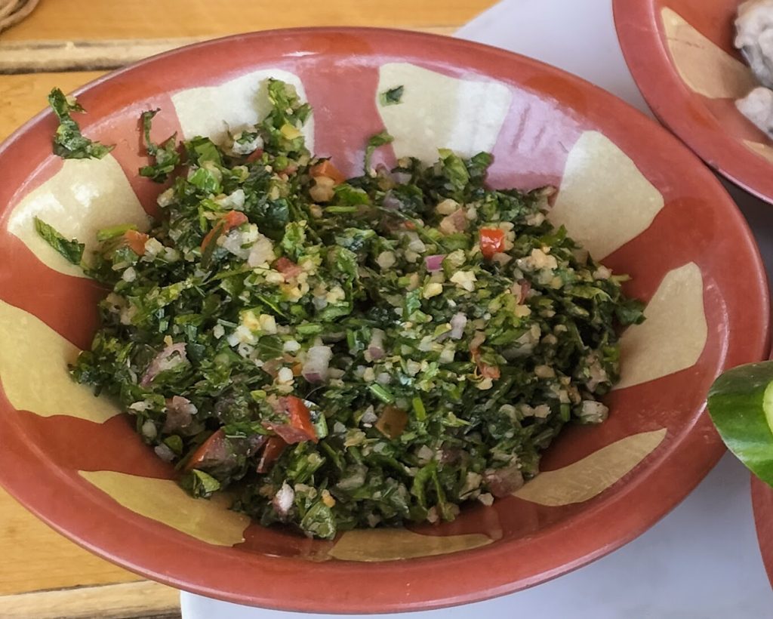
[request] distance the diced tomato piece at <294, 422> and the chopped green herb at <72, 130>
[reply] 87 mm.
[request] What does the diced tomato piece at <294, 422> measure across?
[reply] 11 mm.
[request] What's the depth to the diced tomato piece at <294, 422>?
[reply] 266 mm.
